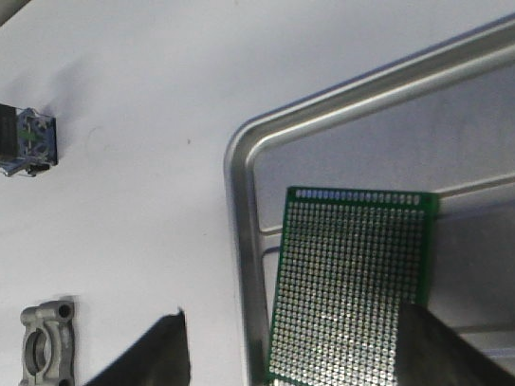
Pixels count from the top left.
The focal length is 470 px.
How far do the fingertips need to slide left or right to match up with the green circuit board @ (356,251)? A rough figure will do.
Right 2 cm.
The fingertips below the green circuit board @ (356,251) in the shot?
Yes.
